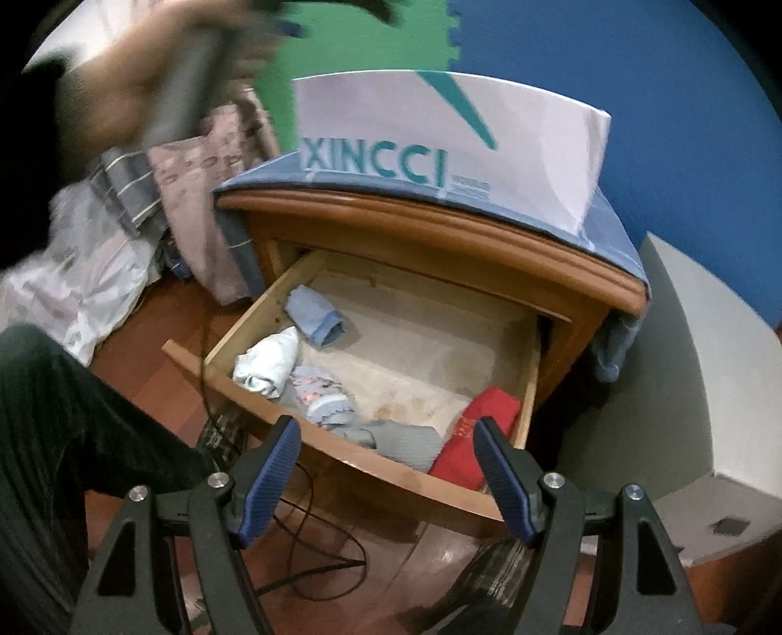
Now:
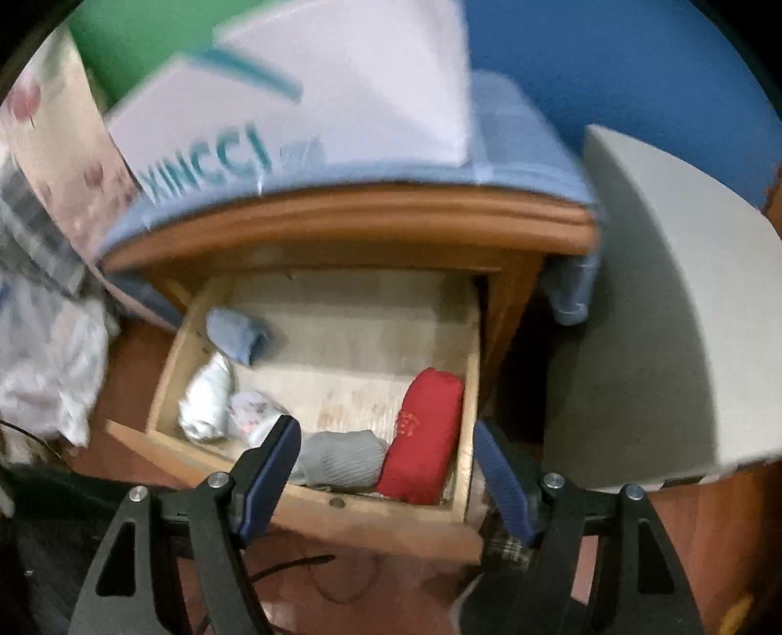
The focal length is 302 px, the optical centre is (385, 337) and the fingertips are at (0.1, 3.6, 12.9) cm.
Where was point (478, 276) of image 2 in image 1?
[546, 323]
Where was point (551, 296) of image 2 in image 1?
[597, 353]
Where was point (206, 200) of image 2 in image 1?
[379, 185]
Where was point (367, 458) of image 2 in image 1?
[426, 449]
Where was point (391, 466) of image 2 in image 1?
[445, 460]
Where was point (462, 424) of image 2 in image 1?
[515, 436]
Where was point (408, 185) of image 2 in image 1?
[546, 236]
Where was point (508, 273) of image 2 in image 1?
[574, 323]
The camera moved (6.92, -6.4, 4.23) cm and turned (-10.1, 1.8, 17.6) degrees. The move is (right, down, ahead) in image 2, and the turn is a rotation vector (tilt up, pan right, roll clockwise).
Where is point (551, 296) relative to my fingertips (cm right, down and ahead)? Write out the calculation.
Same point in image 1: (597, 353)
Lens distortion: too large to triangulate
Depth by eye ≈ 22.7 cm
Right of the camera ≈ 14.1 cm
Down from the camera ≈ -3.4 cm
Offset = (right, down, depth) − fingertips = (14.1, -3.4, 22.7) − (0.1, 3.6, 12.9) = (14.0, -7.0, 9.8) cm
Would the fingertips close on that exact spot? no
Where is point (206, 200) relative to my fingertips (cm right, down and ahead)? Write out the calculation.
Same point in image 1: (379, 185)
Lens distortion: too large to triangulate
Depth by eye ≈ 16.3 cm
Right of the camera ≈ -12.2 cm
Down from the camera ≈ -9.4 cm
Offset = (right, down, depth) − fingertips = (-12.2, -9.4, 16.3) − (0.1, 3.6, 12.9) = (-12.3, -13.0, 3.4) cm
Would the fingertips close on that exact spot? no
